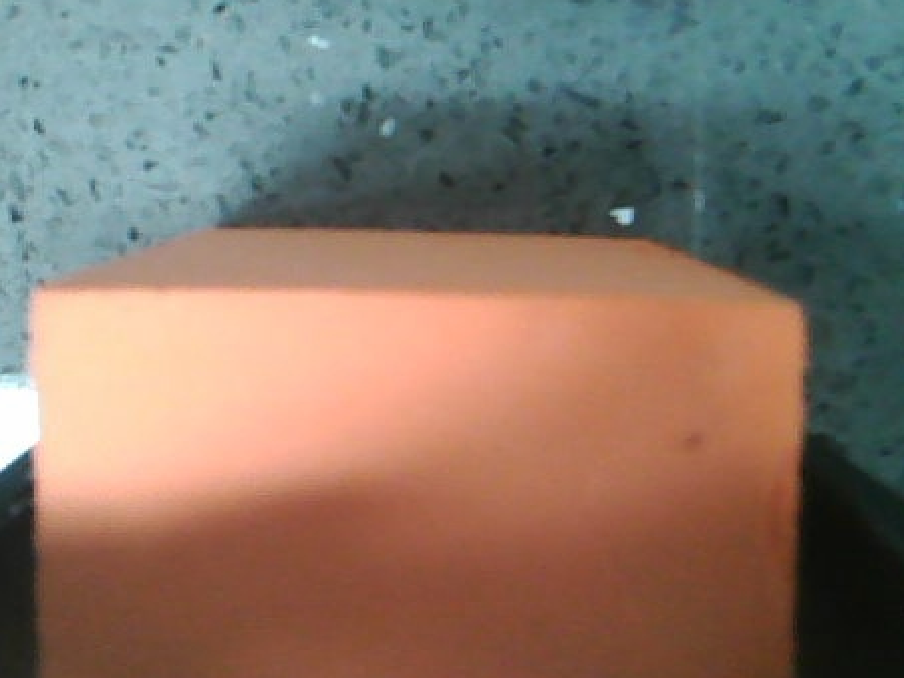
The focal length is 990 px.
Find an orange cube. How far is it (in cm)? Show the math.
Location: (417, 429)
Opposite edges: (37, 479), (800, 479)
Apparent size = 800 - 37 = 763 px
True size ≈ 6.0 cm
Depth = focal length * true size / apparent size = 990 * 6.0 / 763 = 7.8 cm
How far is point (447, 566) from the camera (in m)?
0.078
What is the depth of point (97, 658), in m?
0.079
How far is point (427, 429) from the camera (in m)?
0.078
